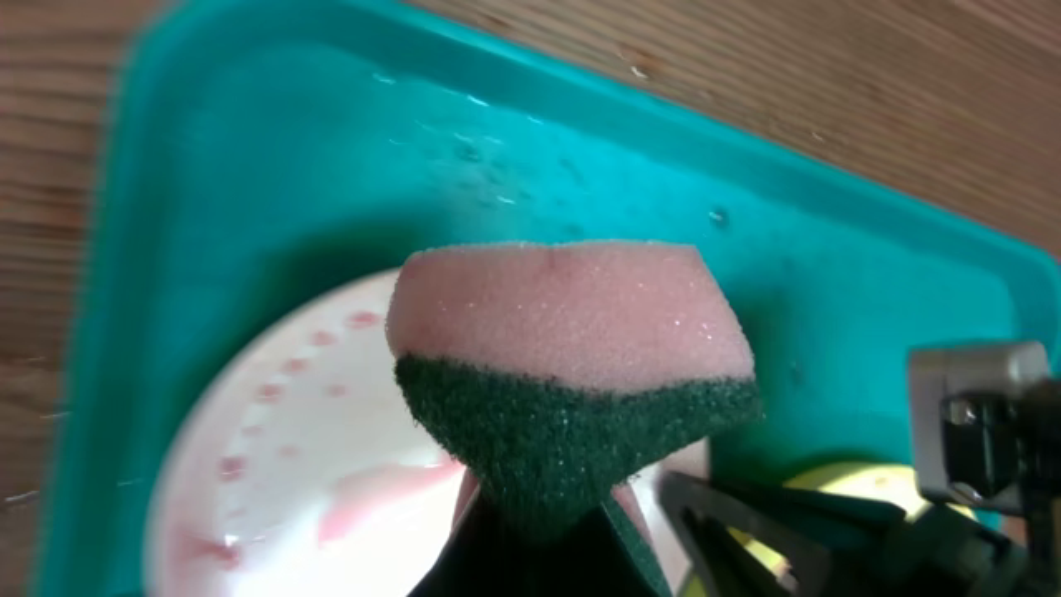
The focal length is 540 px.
Input: What's the range from the camera to the sponge at pixel (569,345)?
Output: ~0.076 m
Input: The sponge at pixel (569,345) less wide than 0.1 m? (yes/no)
Output: yes
Input: Give the 3D distance separating the sponge at pixel (569,345) and the white plate at pixel (307,488).
Output: ~0.144 m
Input: What's the depth of the white plate in this frame?
Output: ~0.180 m
